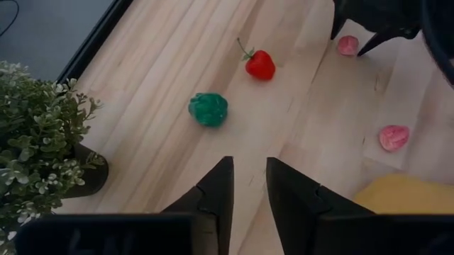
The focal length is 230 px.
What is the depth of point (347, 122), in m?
0.30
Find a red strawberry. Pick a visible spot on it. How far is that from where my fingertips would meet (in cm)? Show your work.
Where the fingertips would meet: pixel (249, 169), depth ≈ 11.0 cm
Red strawberry: pixel (260, 68), depth ≈ 32.2 cm
Ahead = object depth − fingertip depth = 32.2 − 11.0 = 21.2 cm
Right of the fingertips ≈ 3.5 cm
Down from the fingertips ≈ -10.5 cm
Straight-line distance = √(ahead² + right² + down²) = √(21.2² + 3.5² + (-10.5)²) = 23.9 cm
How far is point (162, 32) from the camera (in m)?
0.41
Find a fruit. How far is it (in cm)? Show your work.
Pixel: (394, 134)
Edges: (394, 125), (394, 151)
Span in pixels = 151 − 125 = 26 px
Physical span ≈ 3.0 cm
Distance = focal length × physical span / span in pixels = 230 × 3.0 / 26 = 26.5 cm
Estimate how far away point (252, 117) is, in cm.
32.5
